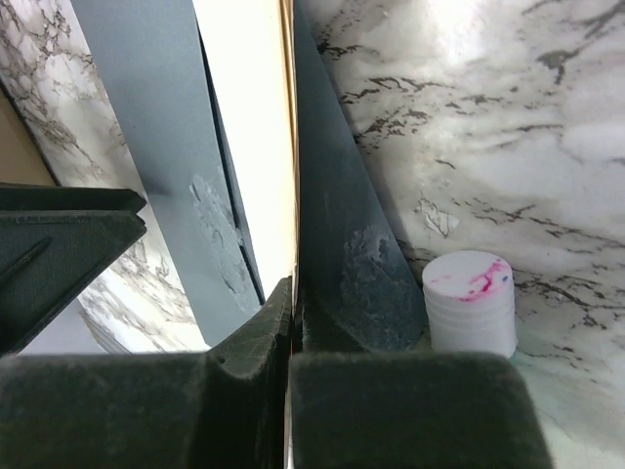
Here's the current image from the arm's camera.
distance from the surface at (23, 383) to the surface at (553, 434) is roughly 5 inches
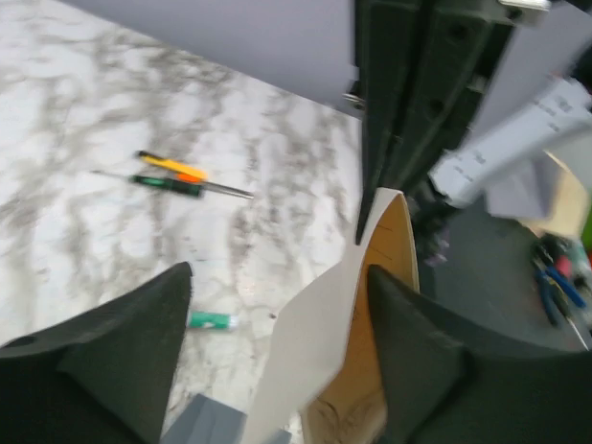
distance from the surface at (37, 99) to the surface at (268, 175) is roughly 14 inches
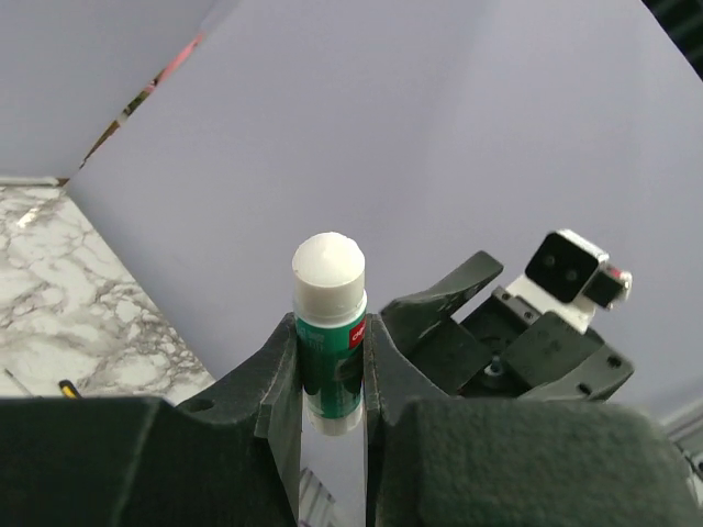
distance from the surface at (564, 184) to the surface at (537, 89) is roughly 6 inches
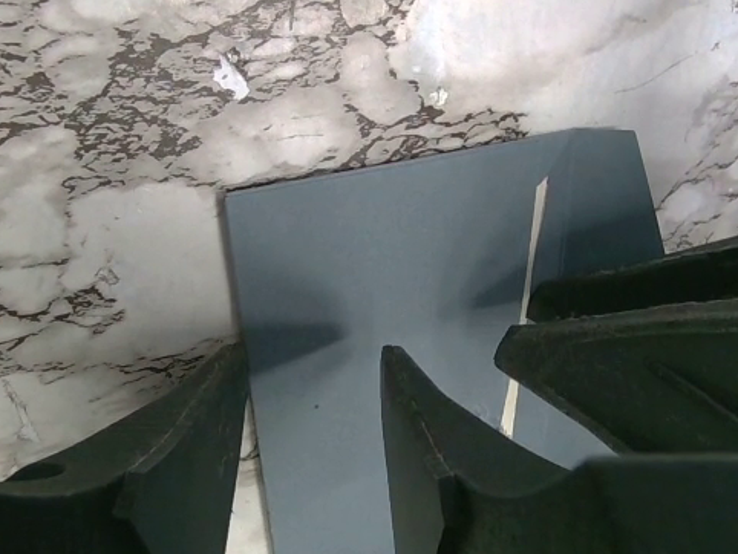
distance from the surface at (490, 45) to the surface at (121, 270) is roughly 4 inches
